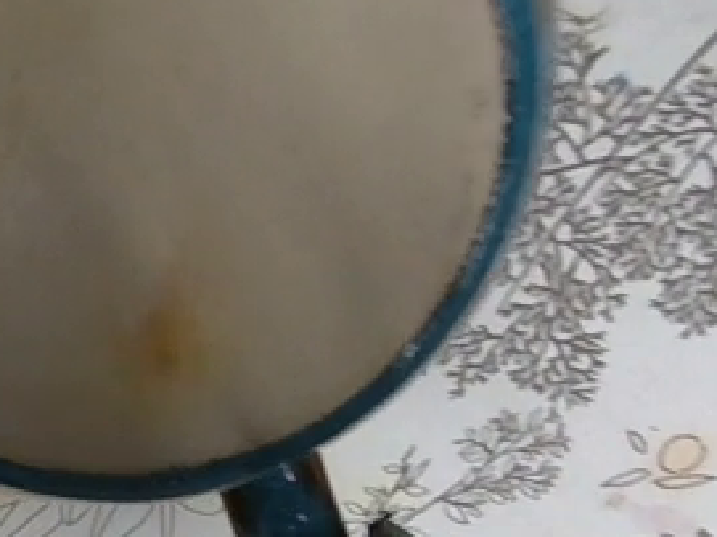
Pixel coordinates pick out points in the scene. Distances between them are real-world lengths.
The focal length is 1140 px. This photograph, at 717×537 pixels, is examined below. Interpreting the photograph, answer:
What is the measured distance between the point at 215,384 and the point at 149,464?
10 millimetres

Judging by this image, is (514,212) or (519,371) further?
(519,371)

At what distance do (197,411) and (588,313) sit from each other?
94mm

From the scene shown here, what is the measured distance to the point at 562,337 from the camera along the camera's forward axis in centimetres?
18.3

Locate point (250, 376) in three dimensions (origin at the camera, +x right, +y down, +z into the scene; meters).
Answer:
(-0.010, 0.010, 0.103)

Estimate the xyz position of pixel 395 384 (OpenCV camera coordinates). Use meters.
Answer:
(0.003, 0.011, 0.108)

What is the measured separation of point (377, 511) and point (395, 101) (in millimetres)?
103

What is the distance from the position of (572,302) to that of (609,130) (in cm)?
2.6

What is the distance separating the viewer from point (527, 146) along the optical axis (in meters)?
0.104

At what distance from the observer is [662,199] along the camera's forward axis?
0.590 feet

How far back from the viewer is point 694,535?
0.203 metres

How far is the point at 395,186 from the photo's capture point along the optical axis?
0.100 m

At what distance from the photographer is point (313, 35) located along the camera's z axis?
3.71 inches

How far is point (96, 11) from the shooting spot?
8.9 cm

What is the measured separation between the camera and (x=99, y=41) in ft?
0.295

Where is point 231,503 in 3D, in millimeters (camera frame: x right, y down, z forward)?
(-15, 28, 132)

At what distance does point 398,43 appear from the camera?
9.6 centimetres
